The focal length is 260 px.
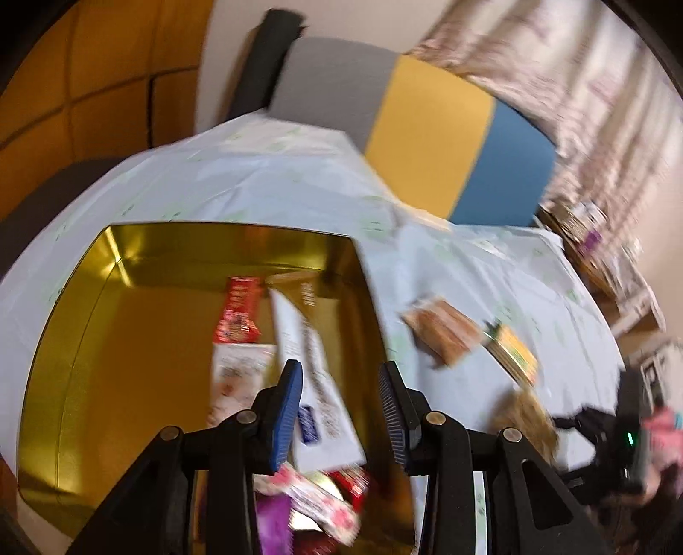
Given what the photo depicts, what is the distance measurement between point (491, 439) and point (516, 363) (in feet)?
0.84

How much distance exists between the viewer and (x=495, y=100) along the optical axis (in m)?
0.60

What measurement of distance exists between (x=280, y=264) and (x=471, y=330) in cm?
21.2

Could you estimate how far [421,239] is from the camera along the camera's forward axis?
37.2cm

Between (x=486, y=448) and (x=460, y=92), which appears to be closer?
(x=486, y=448)

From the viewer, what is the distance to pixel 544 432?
0.651 feet

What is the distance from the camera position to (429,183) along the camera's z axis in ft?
2.70

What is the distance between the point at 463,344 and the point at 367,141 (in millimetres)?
775

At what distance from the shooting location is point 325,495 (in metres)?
0.13

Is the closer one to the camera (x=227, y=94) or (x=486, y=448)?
(x=486, y=448)

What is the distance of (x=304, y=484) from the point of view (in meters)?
0.14

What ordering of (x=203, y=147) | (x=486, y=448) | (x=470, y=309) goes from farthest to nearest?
(x=203, y=147) → (x=470, y=309) → (x=486, y=448)

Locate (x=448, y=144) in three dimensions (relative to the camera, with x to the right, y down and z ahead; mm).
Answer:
(374, -524, 727)

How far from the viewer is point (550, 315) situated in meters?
0.39

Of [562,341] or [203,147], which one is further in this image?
[203,147]

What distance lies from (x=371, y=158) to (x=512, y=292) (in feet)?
2.14

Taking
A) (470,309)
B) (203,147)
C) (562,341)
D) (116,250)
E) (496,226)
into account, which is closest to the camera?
(116,250)

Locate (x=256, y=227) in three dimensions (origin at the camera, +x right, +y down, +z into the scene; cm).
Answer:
(-7.7, -6.6, 23.3)

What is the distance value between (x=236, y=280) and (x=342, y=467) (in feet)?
0.60

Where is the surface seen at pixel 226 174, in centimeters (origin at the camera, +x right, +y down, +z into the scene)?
(-18.4, -20.2, 36.7)

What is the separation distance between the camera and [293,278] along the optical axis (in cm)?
24.1

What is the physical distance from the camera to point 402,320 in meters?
0.27

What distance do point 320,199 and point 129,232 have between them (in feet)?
0.89
